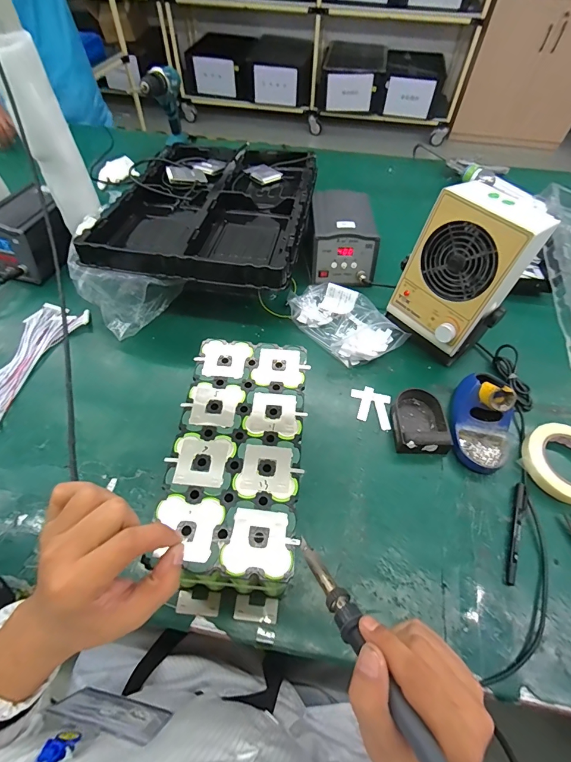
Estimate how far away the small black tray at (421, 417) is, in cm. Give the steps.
Edge pixels: (421, 389), (421, 453)
Physical size ≈ 10.0 cm
Apparent size = 453 - 389 = 64 px
Focal length ≈ 370 px
Distance = focal length × physical size / apparent size = 370 × 10.0 / 64 = 57.8 cm
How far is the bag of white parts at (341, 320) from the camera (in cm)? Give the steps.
Edge pixels: (306, 287), (384, 355)
Physical size ≈ 19.1 cm
Apparent size = √((384 - 306)² + (355 - 287)²) = 103 px
Distance = focal length × physical size / apparent size = 370 × 19.1 / 103 = 68.6 cm
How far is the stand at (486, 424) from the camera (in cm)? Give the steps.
Edge pixels: (486, 375), (473, 472)
Physical size ≈ 14.6 cm
Apparent size = √((486 - 473)² + (472 - 375)²) = 98 px
Distance = focal length × physical size / apparent size = 370 × 14.6 / 98 = 55.1 cm
